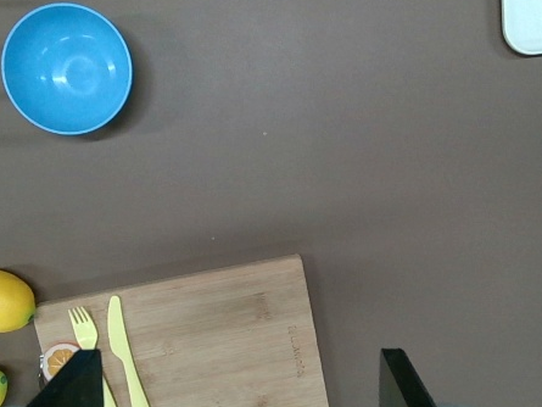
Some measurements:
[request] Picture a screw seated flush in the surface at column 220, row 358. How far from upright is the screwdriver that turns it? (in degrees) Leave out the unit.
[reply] 0
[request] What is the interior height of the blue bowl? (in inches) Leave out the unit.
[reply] 1.6
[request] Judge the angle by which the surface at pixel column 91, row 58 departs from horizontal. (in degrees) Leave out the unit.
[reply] 11
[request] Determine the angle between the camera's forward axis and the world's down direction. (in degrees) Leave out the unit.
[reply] 10
